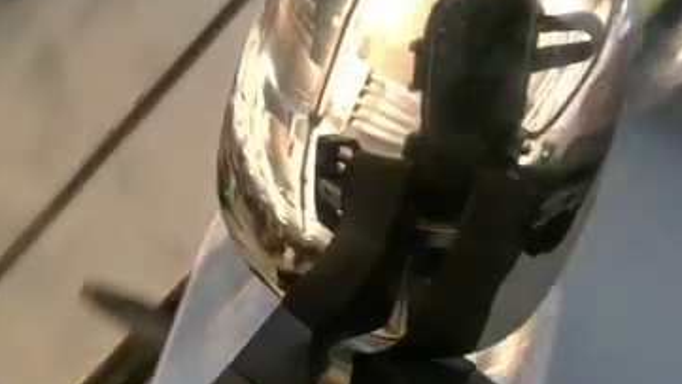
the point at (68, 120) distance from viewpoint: 1.78 m.
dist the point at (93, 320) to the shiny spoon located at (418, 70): 1.53 m.
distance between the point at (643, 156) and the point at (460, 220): 0.23 m.
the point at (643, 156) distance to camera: 0.28 m.
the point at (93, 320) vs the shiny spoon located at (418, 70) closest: The shiny spoon located at (418, 70).
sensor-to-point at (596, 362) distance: 0.25 m.
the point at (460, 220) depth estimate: 0.08 m.
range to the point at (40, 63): 1.96 m.
